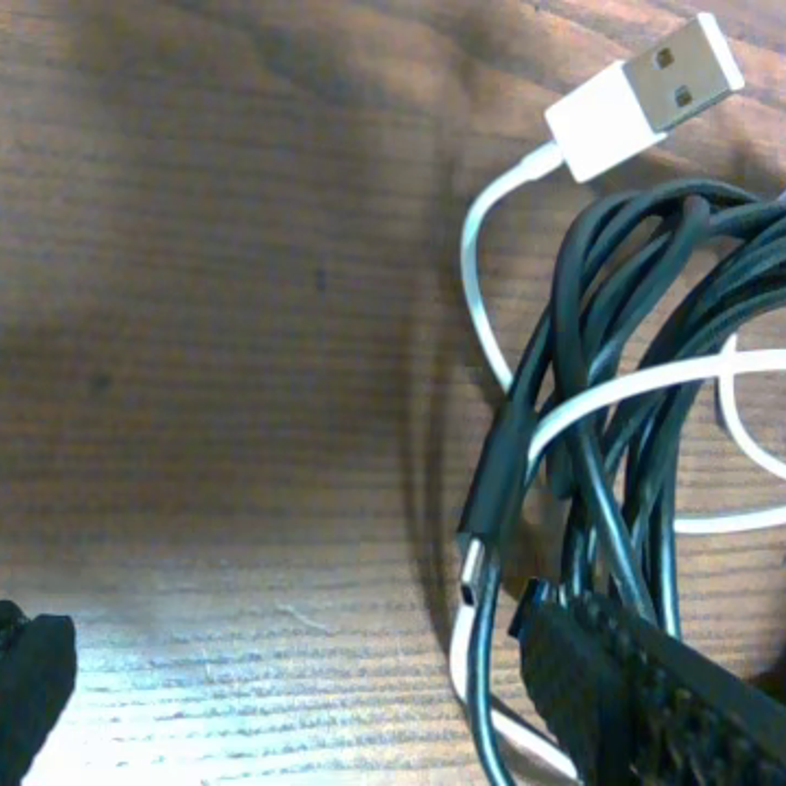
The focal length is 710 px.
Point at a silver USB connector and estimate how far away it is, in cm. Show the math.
Pixel: (686, 75)
Edge pixels: (664, 40), (703, 107)
Apparent size = √((703 − 664)² + (107 − 40)²) = 78 px
Actual size ≈ 1.1 cm
Depth = focal length × actual size / apparent size = 710 × 1.1 / 78 = 10.0 cm
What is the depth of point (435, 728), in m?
0.15
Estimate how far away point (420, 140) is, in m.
0.15
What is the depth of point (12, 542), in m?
0.12
